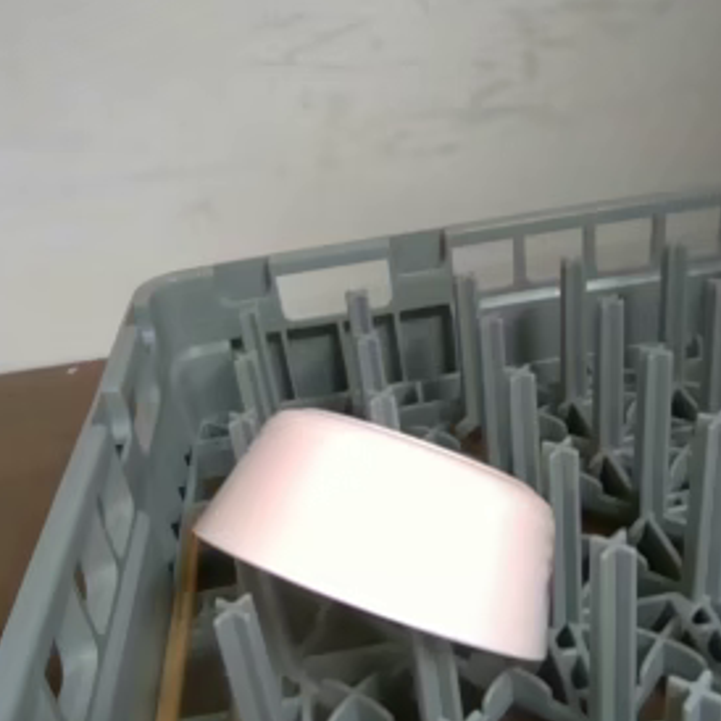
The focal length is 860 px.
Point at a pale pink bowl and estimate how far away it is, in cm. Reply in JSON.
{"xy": [372, 517], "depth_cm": 23.5}
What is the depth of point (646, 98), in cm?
57.6
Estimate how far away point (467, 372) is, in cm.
47.0
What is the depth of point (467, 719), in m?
0.286
